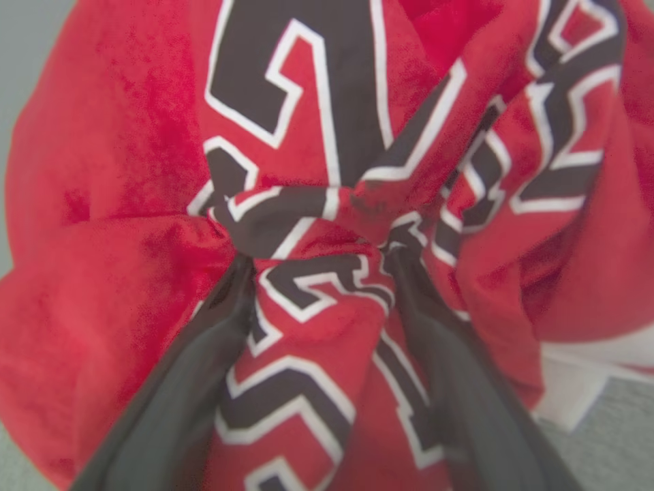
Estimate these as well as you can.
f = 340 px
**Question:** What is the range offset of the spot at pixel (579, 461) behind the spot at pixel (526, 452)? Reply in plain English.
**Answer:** 4.3 centimetres.

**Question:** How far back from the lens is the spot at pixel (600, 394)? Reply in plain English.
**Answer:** About 9.3 centimetres.

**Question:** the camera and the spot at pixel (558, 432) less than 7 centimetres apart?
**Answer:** No.

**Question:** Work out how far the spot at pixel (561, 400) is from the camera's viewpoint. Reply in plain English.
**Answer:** Roughly 9.0 centimetres from the viewpoint.

